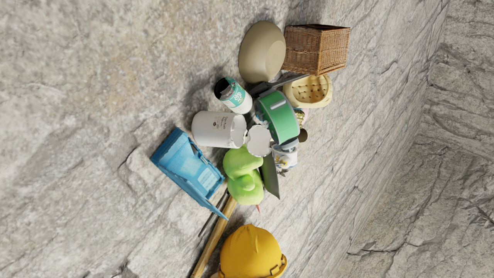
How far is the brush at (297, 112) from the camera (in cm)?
97.3
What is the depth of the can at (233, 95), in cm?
79.6
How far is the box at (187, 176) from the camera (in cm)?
77.1
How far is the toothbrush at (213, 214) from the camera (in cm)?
96.1
